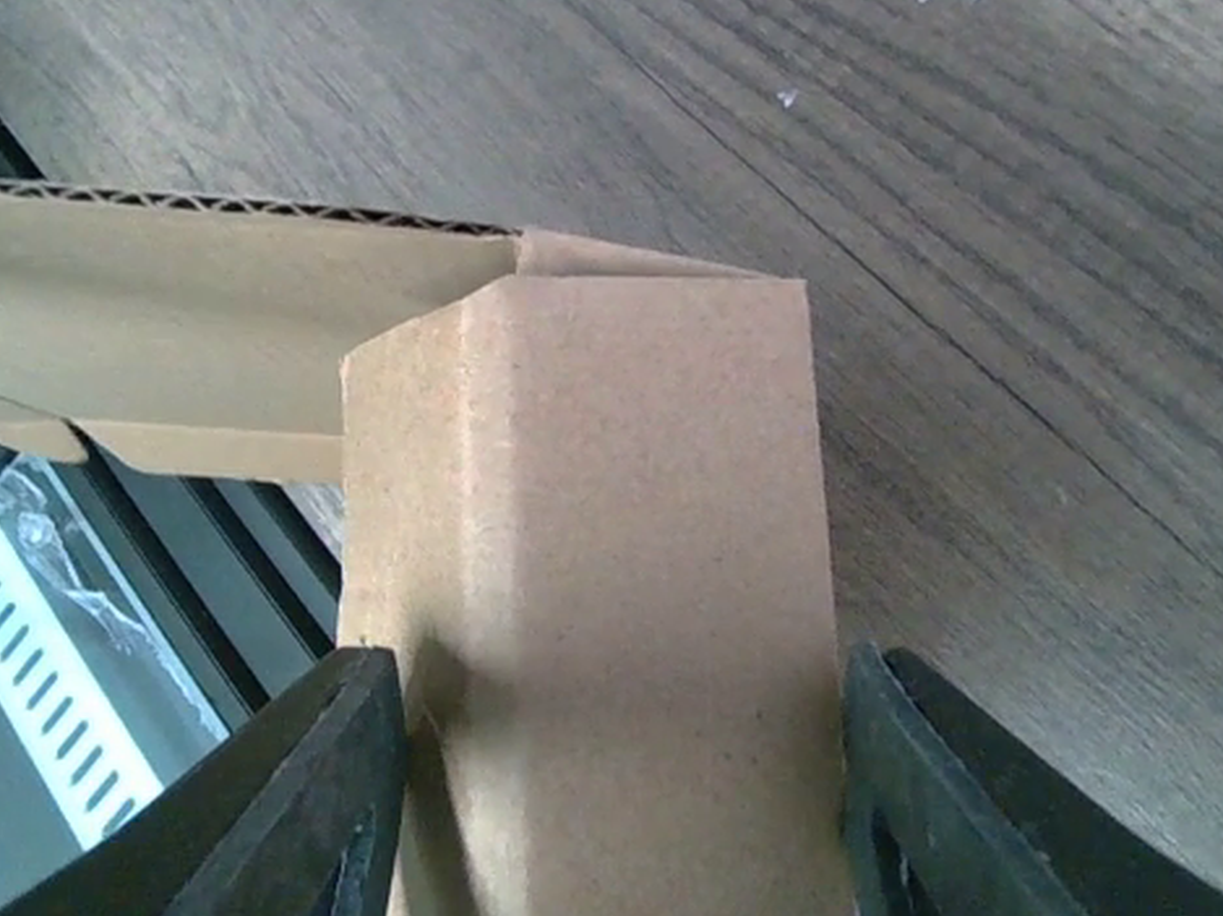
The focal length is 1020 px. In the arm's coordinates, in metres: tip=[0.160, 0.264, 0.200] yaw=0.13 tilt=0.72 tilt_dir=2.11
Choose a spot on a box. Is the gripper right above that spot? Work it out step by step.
Box: at (567, 426)
Spot straight below the gripper: (622, 709)
Offset right in the picture ≈ -0.001 m
Offset up in the picture ≈ 0.025 m
Picture right, in the arm's axes = (cos(yaw), sin(yaw)) = (cos(0.13), sin(0.13)) = (0.992, 0.130)
Picture up, in the arm's axes = (-sin(yaw), cos(yaw)) = (-0.130, 0.992)
Move = offset right · picture right + offset up · picture up = -0.001 · (0.992, 0.130) + 0.025 · (-0.130, 0.992) = (-0.004, 0.025) m
Goal = tip + move = (0.160, 0.264) + (-0.004, 0.025) = (0.156, 0.289) m
Distance to move = √((-0.004)² + 0.025²) = 0.025 m
Lined up (within 0.02 m)? 0.025 ≥ 0.02, so no
